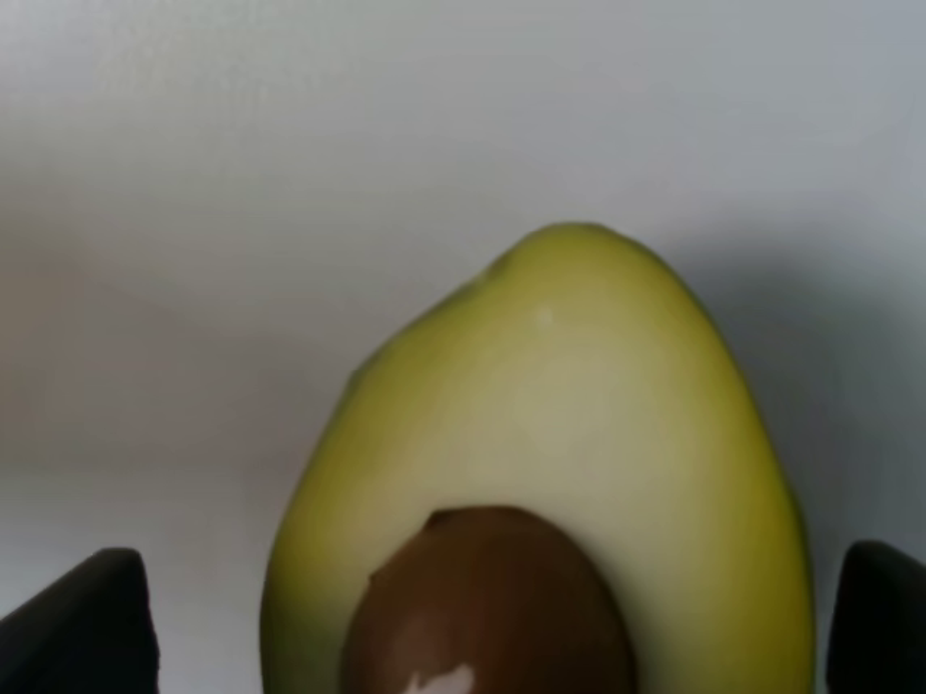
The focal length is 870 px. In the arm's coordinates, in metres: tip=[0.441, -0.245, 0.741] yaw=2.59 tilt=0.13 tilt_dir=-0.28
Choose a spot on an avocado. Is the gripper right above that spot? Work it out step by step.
Avocado: pixel (578, 434)
Where the gripper would land: (494, 576)
Error right in the image ~ 0.010 m
Error up in the image ~ 0.025 m
Image right, in the arm's axes = (cos(yaw), sin(yaw)) = (cos(2.59), sin(2.59)) = (-0.852, 0.524)
Image up, in the arm's axes = (-sin(yaw), cos(yaw)) = (-0.524, -0.852)
Move = error right * image right + error up * image up = 0.010 * (-0.852, 0.524) + 0.025 * (-0.524, -0.852) = (-0.022, -0.016) m
Target = tip + move = (0.441, -0.245) + (-0.022, -0.016) = (0.419, -0.261) m
Distance to move = sqrt((-0.022)**2 + (-0.016)**2) = 0.027 m
Lined up (within 0.02 m)? 0.027 >= 0.02, so no
